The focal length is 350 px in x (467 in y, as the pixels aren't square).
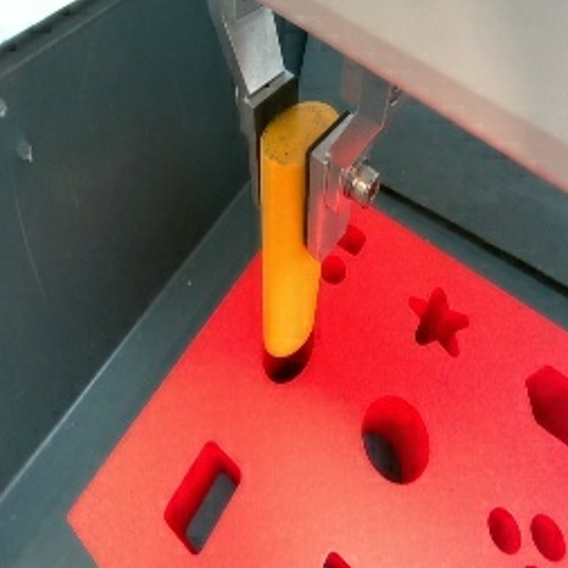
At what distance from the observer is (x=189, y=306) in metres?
0.278

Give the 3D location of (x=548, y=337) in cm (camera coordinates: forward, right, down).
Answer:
(21.5, 16.2, 2.5)

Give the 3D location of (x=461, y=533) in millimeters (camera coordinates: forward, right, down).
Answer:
(167, 85, 89)

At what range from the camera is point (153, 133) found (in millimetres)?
249

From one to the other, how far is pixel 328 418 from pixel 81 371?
0.574 ft

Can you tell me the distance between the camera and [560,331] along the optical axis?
21.7cm

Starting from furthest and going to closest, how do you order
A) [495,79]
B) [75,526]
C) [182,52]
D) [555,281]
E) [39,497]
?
[555,281], [182,52], [39,497], [75,526], [495,79]

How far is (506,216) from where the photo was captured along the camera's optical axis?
29.7cm

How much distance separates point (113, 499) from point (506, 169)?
33.2cm

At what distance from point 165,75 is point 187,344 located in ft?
0.482

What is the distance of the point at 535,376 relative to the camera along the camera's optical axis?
0.208 metres

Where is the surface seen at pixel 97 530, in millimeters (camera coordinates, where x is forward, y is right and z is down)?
(164, -89, 88)

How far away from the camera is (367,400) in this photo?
195 millimetres

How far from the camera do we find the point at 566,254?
0.282 metres

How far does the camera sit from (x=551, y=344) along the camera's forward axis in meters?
0.213

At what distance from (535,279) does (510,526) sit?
7.21 inches

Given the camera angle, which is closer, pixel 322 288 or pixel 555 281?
pixel 322 288

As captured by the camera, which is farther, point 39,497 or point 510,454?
point 39,497

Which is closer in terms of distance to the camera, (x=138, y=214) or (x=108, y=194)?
(x=108, y=194)

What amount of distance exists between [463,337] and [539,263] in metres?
0.134

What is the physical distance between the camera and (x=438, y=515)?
170 millimetres

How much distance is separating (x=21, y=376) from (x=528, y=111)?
0.857 ft

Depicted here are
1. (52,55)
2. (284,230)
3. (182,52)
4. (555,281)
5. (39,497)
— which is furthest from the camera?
(555,281)
